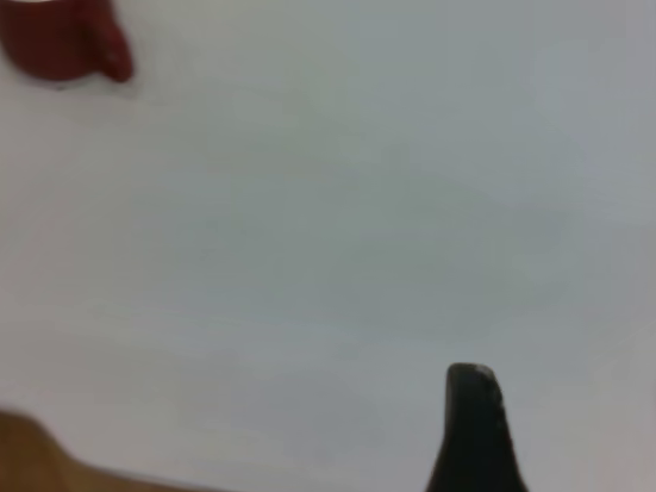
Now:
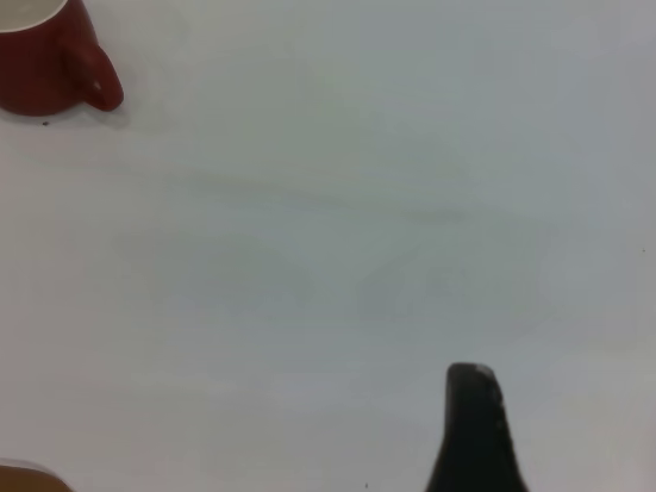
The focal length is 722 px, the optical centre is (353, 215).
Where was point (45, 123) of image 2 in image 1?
[60, 88]
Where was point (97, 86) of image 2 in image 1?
[111, 58]
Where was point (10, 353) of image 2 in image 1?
[10, 300]
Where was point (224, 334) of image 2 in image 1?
[209, 302]
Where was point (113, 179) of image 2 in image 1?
[119, 147]
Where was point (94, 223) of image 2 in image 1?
[98, 187]
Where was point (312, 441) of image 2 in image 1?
[279, 407]
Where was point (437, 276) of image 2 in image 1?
[412, 268]
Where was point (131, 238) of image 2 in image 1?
[131, 205]
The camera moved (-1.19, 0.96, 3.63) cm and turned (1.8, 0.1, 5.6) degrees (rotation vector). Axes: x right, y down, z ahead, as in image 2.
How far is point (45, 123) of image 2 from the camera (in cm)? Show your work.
In image 1: (60, 88)
Lens distortion: small
With the camera's turn undone = (60, 88) rotated by (-1.8, -0.1, -5.6) degrees = (50, 140)
Parallax in y = 140 - 123 = 17 px
Pixels from centre = 140 - 215 = -75 px
Depth = (focal length * move down - pixels from centre * move ahead) / parallax = (722 * 0.96 - (-75) * 3.63) / 17 = (693.12 - (-272.25)) / 17 = 965.37 / 17 = 56.8 cm
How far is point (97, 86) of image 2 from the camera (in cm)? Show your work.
In image 1: (111, 58)
Lens distortion: small
With the camera's turn undone = (111, 58) rotated by (-1.8, -0.1, -5.6) degrees = (98, 106)
Parallax in y = 106 - 86 = 20 px
Pixels from centre = 106 - 215 = -109 px
Depth = (focal length * move down - pixels from centre * move ahead) / parallax = (722 * 0.96 - (-109) * 3.63) / 20 = (693.12 - (-395.67)) / 20 = 1088.79 / 20 = 54.4 cm
